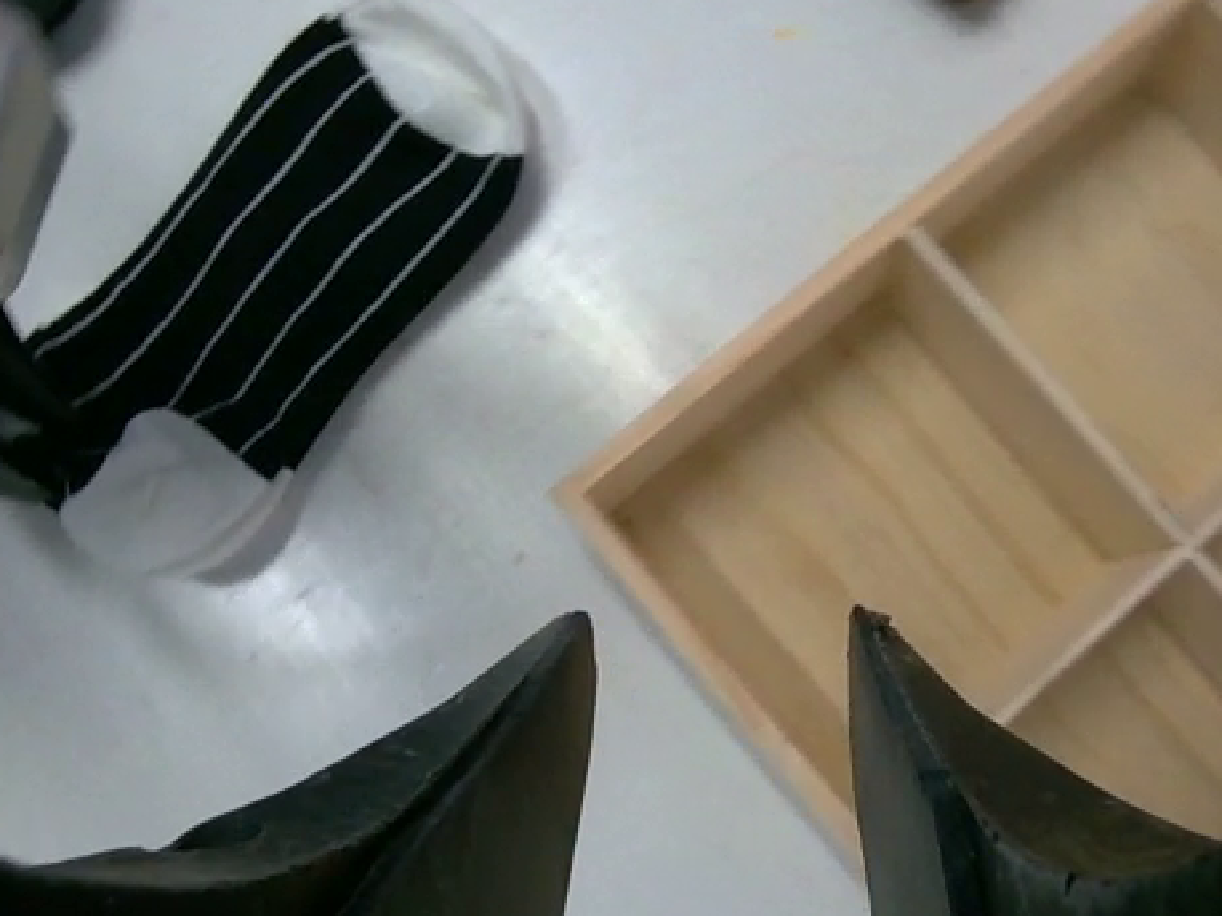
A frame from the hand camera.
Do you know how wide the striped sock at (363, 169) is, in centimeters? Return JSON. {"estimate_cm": 7.5}
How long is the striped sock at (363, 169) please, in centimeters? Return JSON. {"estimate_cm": 18.6}
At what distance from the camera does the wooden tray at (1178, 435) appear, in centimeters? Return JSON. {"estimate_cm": 31.1}
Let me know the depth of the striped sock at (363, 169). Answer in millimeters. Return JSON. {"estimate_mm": 308}
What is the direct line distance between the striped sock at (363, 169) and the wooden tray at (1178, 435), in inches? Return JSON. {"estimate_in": 10.0}
